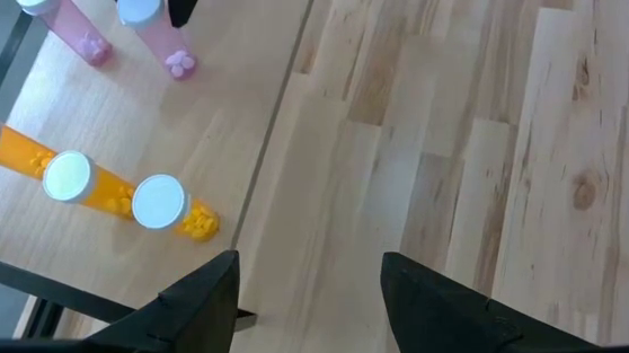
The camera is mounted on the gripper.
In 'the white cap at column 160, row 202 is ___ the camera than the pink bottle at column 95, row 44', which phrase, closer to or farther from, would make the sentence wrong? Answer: Farther from.
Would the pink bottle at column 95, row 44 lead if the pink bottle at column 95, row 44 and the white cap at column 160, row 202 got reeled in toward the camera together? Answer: No.
